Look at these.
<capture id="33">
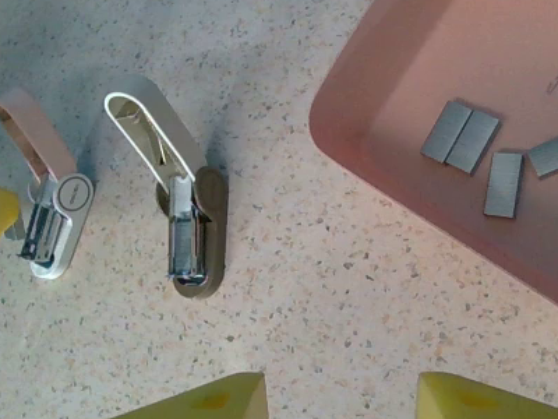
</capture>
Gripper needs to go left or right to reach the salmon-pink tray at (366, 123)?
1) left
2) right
2
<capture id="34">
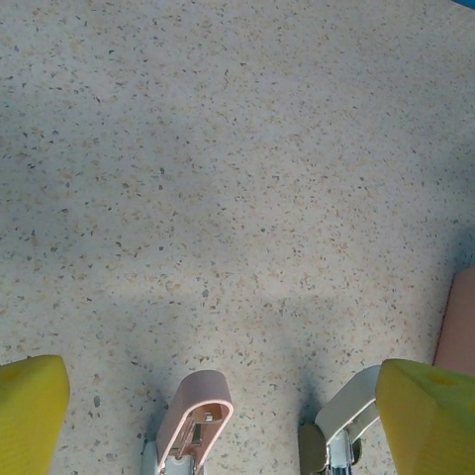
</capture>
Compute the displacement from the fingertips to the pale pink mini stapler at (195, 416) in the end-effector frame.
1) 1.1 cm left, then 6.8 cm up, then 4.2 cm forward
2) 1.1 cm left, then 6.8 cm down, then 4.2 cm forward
2
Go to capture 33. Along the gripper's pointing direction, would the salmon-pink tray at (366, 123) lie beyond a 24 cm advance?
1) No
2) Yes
1
